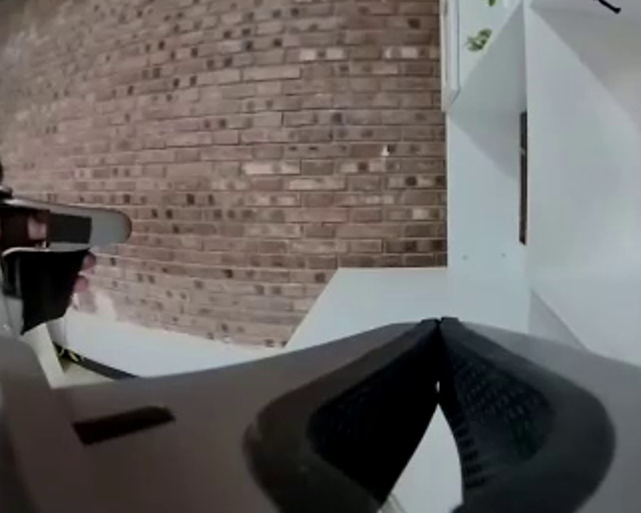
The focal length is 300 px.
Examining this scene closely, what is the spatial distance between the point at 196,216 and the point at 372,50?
93.7 cm

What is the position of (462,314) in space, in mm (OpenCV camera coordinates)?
(304, 143, 639)

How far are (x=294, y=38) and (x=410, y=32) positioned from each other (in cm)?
42.9

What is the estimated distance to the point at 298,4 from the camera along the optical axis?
0.91 meters

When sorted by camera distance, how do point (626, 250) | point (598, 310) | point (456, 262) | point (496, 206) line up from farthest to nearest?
point (456, 262) → point (496, 206) → point (626, 250) → point (598, 310)

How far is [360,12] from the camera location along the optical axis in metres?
0.86

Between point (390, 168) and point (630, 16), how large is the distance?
907 millimetres

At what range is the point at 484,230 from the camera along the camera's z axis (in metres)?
0.84

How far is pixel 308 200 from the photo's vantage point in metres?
1.12

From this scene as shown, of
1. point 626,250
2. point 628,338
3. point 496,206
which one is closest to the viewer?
point 628,338

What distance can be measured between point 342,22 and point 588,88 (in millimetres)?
1026

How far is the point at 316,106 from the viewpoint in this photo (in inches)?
39.76

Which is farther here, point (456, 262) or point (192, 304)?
point (192, 304)

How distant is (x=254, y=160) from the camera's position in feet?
3.73

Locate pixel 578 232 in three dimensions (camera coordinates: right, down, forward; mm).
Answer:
(206, -8, 188)

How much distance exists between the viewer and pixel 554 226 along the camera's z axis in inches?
7.67

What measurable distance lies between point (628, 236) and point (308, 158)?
1014 millimetres

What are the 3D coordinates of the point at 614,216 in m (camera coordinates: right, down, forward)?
(0.240, -0.019, 0.173)

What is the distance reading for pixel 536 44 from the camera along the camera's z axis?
15.4 centimetres

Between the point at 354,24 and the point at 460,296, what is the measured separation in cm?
97.1

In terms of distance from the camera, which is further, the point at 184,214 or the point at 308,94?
the point at 184,214

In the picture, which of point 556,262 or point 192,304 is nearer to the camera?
point 556,262

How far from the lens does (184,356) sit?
152.3 centimetres
